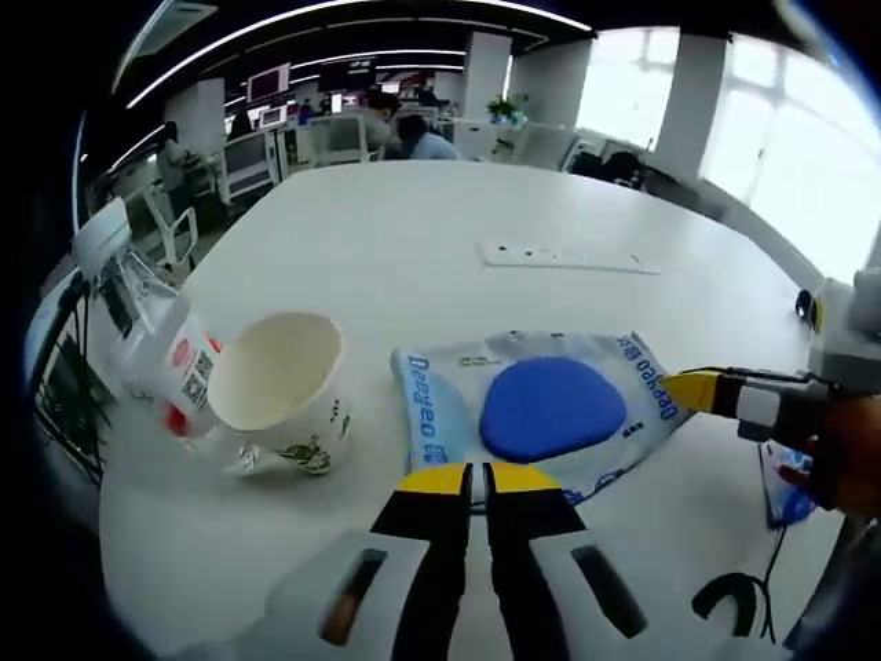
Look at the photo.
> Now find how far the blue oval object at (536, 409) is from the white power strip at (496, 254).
8.9 inches.
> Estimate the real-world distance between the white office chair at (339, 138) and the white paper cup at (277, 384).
85.6 inches.
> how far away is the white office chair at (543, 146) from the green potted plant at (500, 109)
73.6 inches.
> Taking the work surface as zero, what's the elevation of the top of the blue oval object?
0.6 inches.
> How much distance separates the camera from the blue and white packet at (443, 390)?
7.5 inches.
